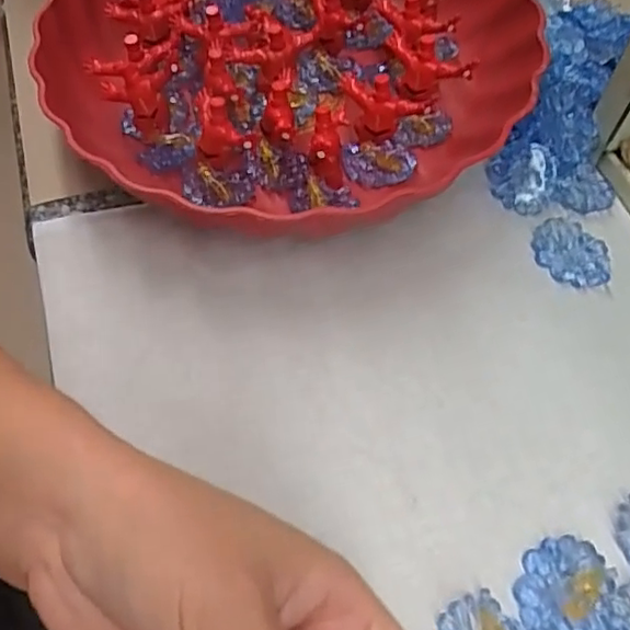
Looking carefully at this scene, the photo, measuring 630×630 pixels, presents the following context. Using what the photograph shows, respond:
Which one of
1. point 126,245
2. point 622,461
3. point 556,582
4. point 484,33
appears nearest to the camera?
point 556,582

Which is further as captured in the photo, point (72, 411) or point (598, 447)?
point (598, 447)

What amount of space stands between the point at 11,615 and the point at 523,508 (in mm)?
227

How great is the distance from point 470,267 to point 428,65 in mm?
96

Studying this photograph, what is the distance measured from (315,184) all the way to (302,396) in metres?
0.101

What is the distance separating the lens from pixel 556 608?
9.62 inches

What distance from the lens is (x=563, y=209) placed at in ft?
1.075

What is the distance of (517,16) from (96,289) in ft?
0.800

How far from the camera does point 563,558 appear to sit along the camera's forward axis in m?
0.252

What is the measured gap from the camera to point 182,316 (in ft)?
0.955

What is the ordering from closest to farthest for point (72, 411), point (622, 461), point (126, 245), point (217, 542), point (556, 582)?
point (217, 542) → point (72, 411) → point (556, 582) → point (622, 461) → point (126, 245)

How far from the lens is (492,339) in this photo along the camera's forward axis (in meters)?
0.299

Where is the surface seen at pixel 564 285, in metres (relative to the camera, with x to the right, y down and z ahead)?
(0.112, -0.014, 0.313)

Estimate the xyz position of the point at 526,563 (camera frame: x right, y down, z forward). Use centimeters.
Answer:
(7.5, 8.8, 25.3)

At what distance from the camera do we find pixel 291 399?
0.905ft

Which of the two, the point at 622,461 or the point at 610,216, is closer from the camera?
the point at 622,461

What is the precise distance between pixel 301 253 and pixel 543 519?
14.6 cm

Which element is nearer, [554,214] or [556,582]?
[556,582]

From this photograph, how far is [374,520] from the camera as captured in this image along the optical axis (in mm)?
256

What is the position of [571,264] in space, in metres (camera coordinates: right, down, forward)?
(0.116, -0.024, 0.316)

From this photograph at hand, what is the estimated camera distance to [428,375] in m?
0.290

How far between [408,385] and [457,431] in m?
0.026

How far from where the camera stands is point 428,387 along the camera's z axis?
0.287 metres
